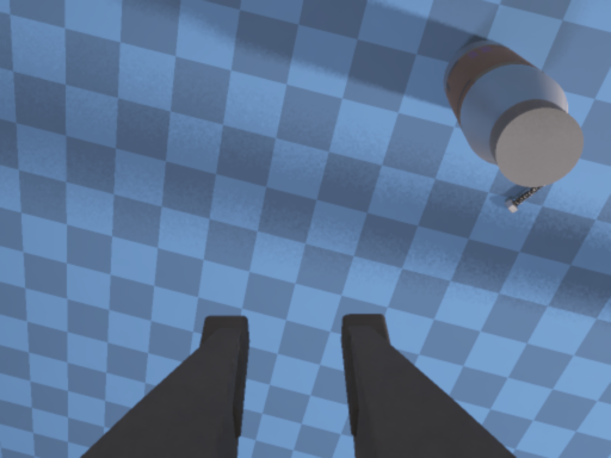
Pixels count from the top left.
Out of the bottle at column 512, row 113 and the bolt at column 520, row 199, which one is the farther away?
the bolt
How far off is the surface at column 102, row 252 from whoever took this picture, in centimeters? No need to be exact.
about 39 centimetres
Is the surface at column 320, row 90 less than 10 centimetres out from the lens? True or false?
false
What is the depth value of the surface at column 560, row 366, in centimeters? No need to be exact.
about 38 centimetres
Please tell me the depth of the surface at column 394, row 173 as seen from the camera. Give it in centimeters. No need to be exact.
about 33 centimetres
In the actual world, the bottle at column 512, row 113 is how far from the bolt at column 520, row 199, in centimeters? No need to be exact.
about 15 centimetres
